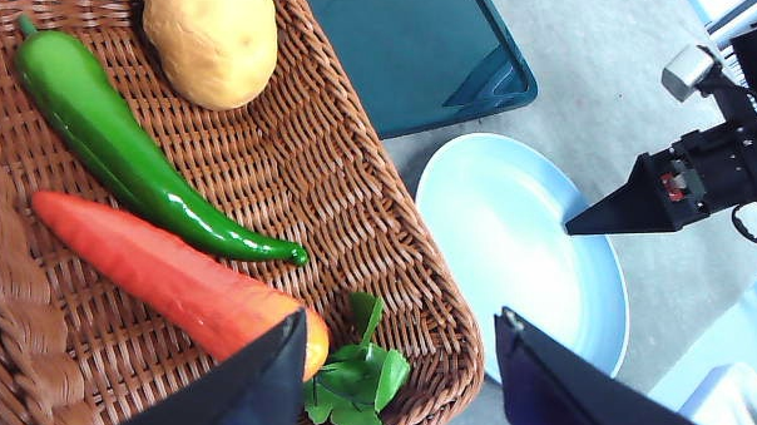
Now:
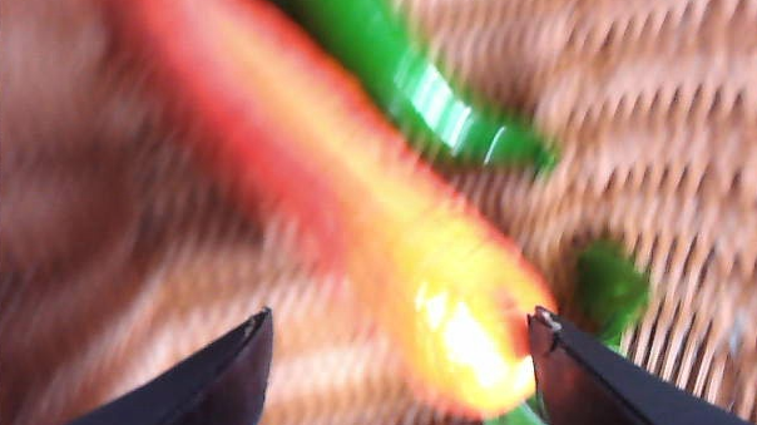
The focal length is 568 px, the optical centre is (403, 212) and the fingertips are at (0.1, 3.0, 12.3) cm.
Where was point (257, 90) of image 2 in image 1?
[125, 247]
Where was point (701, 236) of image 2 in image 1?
[388, 273]
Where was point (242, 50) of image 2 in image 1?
[115, 235]
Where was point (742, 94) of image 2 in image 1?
[372, 201]
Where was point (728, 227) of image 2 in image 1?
[397, 262]
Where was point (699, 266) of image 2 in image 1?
[395, 286]
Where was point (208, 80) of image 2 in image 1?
[100, 248]
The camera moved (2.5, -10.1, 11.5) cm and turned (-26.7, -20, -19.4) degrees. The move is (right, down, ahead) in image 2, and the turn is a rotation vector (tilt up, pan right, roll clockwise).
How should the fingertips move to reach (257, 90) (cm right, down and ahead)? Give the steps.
Match in image 1: (125, 247)
Lens distortion: small
Corrected for the turn = (125, 247) rotated by (26.7, 20, 19.4) degrees = (375, -84)
Disparity in y = -84 − 90 = -174 px
Pixels from centre = -84 − 212 = -296 px
Depth = (focal length × move down − pixels from centre × move ahead) / disparity = (568 × (-10.1) − (-296) × 11.5) / (-174) = (-5736.8 − (-3404)) / (-174) = -2332.8 / (-174) = 13.4 cm
Right of the camera = (x − centre x) × depth / focal length = (257 − 403) × 13.4 / 568 = -3.4 cm
Down from the camera = (y − centre y) × depth / focal length = (90 − 212) × 13.4 / 568 = -2.9 cm
Offset = (right, down, depth) − fingertips = (-3.4, -2.9, 13.4) − (0.1, 3.0, 12.3) = (-3.5, -5.9, 1.1) cm
Would closing now pinch that exact spot? no
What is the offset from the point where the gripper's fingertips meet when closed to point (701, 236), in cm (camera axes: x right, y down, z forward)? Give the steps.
Match in image 1: (388, 273)
Lens distortion: small
Corrected for the turn = (388, 273) rotated by (26.7, 20, 19.4) degrees = (625, 25)
Disparity in y = 25 − 236 = -211 px
Pixels from centre = 25 − 212 = -187 px
Depth = (focal length × move down − pixels from centre × move ahead) / disparity = (568 × (-10.1) − (-187) × 11.5) / (-211) = (-5736.8 − (-2150.5)) / (-211) = -3586.3 / (-211) = 17.0 cm
Right of the camera = (x − centre x) × depth / focal length = (701 − 403) × 17.0 / 568 = 8.9 cm
Down from the camera = (y − centre y) × depth / focal length = (236 − 212) × 17.0 / 568 = 0.7 cm
Offset = (right, down, depth) − fingertips = (8.9, 0.7, 17.0) − (0.1, 3.0, 12.3) = (8.8, -2.3, 4.7) cm
Would closing now pinch that exact spot? no
